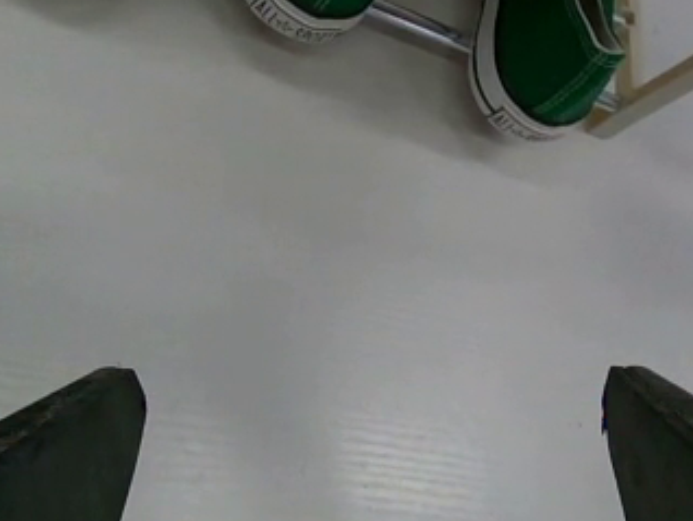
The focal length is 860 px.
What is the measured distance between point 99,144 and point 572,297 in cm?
25.6

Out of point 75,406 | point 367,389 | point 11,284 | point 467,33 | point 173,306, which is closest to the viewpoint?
point 75,406

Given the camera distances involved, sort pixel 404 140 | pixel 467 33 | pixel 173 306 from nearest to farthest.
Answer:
pixel 173 306 < pixel 404 140 < pixel 467 33

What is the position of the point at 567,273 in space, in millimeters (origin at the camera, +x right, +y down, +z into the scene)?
(123, 7, 466)

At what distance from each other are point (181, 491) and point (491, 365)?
6.58 inches

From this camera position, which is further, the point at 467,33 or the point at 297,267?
the point at 467,33

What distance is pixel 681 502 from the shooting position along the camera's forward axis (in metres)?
0.108

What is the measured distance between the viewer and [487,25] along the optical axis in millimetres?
424

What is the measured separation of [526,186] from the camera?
47.1 centimetres

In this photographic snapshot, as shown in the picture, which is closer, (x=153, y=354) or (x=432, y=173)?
(x=153, y=354)

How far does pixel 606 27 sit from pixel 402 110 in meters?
0.111

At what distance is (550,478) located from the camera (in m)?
0.425

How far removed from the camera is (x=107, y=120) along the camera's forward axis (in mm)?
376

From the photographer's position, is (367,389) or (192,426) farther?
(367,389)

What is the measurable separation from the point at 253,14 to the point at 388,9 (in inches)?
2.81

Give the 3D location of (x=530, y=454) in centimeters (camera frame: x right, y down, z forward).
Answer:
(9.3, 9.8, 42.4)

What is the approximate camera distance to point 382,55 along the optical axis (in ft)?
1.482

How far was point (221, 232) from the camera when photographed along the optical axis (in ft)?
1.262

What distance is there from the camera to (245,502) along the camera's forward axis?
355mm

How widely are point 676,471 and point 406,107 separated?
0.356 metres

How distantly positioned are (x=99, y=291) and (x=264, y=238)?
0.078 meters

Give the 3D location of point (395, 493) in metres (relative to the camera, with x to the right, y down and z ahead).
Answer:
(0.023, 0.107, 0.386)

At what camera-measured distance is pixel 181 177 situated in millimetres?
384
